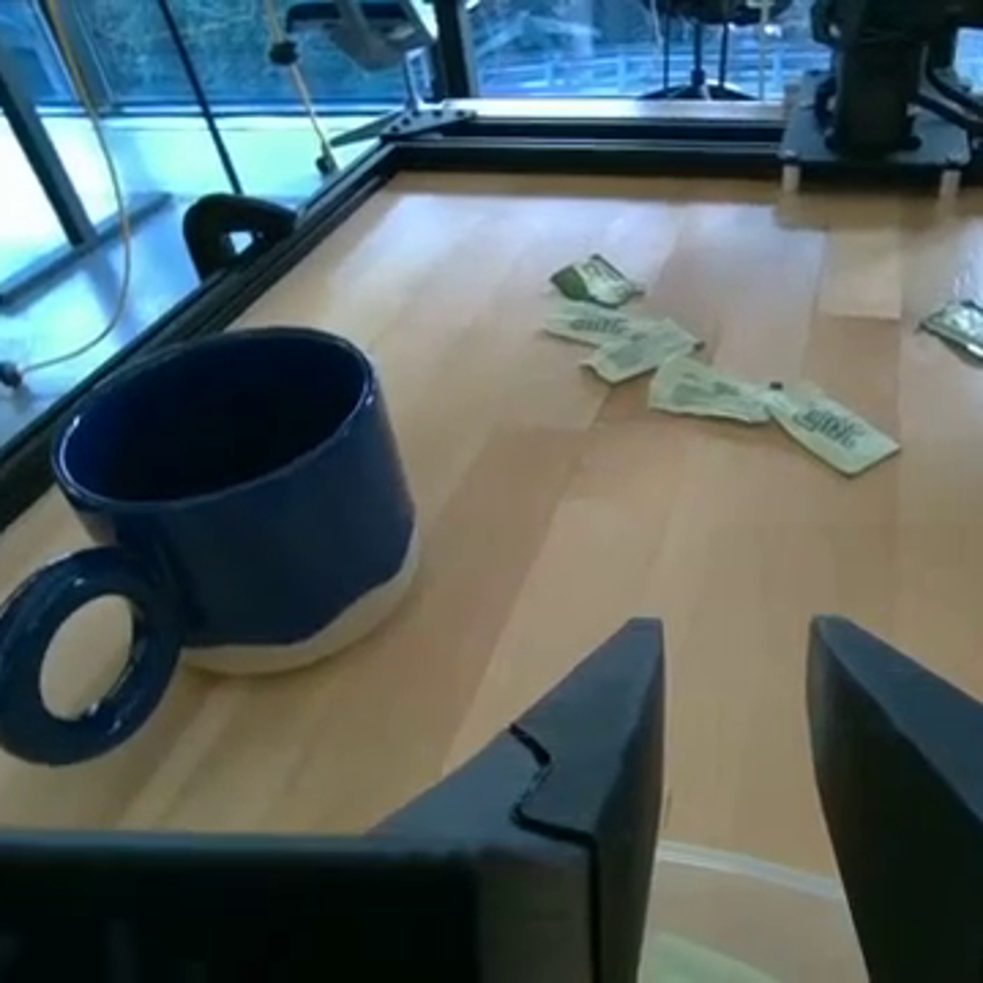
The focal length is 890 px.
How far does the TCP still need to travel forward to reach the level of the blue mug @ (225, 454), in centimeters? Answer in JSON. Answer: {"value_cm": 24.1}
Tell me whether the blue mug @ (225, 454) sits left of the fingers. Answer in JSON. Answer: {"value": true}
